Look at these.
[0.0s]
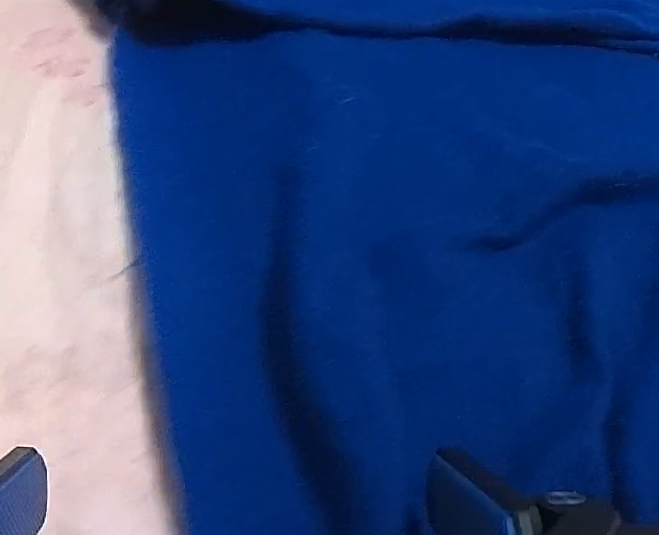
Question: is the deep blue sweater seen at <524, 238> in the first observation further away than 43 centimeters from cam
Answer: no

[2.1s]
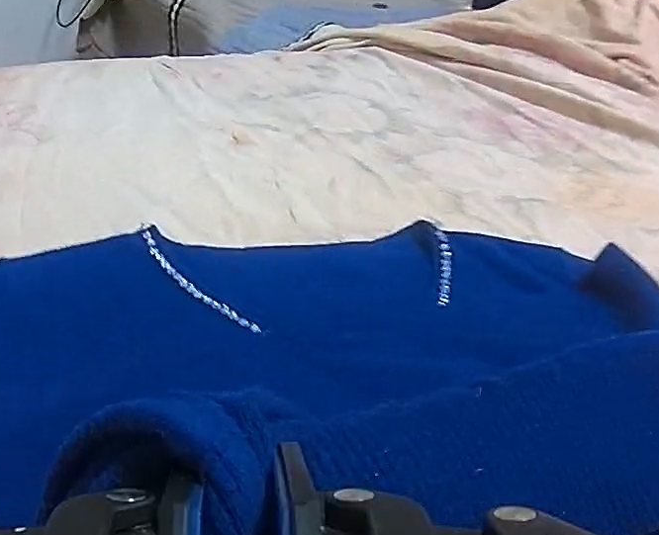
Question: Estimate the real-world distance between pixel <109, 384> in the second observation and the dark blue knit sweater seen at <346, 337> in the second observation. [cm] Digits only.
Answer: 12.1

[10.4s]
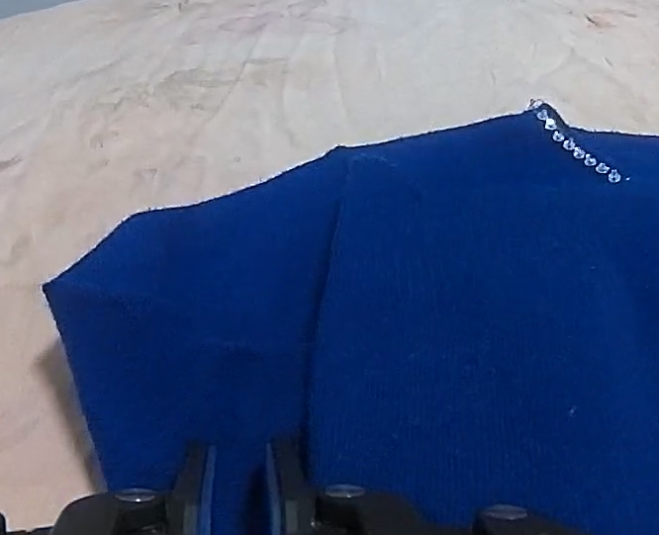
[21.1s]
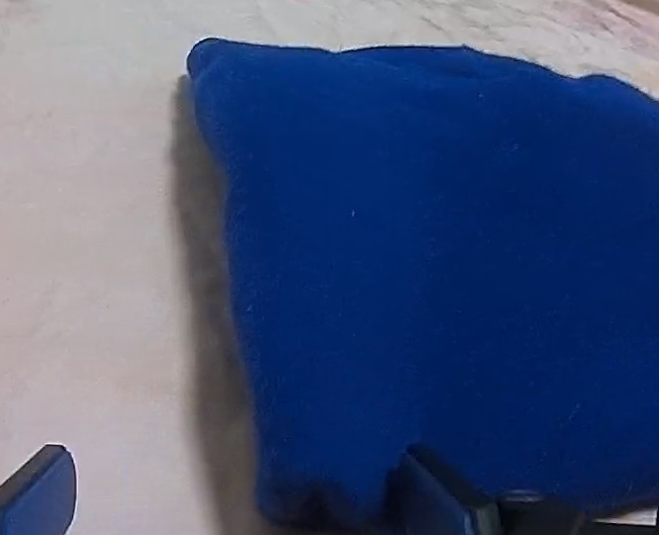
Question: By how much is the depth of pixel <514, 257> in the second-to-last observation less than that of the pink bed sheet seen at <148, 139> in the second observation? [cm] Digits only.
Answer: 35.1

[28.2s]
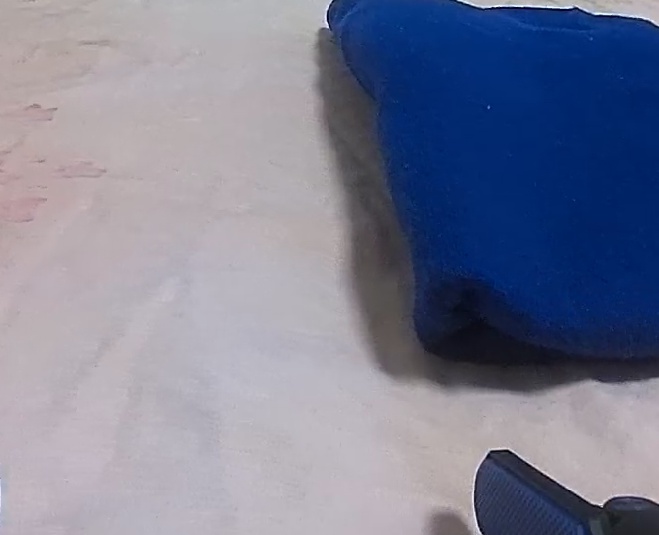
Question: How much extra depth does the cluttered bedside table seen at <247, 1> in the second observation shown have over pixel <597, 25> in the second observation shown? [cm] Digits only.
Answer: 21.1

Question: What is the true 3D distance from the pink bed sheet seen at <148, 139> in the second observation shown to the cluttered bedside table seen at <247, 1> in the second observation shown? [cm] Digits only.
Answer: 57.3

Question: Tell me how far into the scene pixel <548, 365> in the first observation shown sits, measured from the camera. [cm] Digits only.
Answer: 19.3

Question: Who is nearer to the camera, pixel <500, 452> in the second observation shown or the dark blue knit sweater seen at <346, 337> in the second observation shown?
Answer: pixel <500, 452> in the second observation shown

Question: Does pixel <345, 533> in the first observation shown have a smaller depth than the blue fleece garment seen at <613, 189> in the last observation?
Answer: yes

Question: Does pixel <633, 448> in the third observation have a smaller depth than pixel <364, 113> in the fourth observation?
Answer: yes

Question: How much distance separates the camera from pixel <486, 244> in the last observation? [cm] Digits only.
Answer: 18.0

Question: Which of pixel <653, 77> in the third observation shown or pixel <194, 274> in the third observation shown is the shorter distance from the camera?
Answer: pixel <194, 274> in the third observation shown

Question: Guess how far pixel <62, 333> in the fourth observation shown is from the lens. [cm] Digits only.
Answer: 20.9

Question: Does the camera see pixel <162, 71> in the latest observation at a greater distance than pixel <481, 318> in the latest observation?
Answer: yes

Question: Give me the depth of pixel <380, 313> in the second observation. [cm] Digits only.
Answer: 39.8

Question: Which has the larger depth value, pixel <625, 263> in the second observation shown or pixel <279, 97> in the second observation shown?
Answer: pixel <279, 97> in the second observation shown

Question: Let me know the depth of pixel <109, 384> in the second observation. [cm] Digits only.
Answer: 32.5

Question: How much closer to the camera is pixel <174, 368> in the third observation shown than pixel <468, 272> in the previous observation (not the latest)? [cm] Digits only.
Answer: 3.0

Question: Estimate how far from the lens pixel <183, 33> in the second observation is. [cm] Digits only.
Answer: 104.8

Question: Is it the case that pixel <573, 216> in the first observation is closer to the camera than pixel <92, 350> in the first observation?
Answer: no

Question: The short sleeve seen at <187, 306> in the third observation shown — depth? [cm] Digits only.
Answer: 18.5

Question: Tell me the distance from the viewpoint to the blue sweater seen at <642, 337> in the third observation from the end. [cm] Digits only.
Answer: 16.9

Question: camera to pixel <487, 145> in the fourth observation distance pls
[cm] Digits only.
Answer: 24.9

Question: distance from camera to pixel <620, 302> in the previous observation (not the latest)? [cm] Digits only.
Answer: 20.2

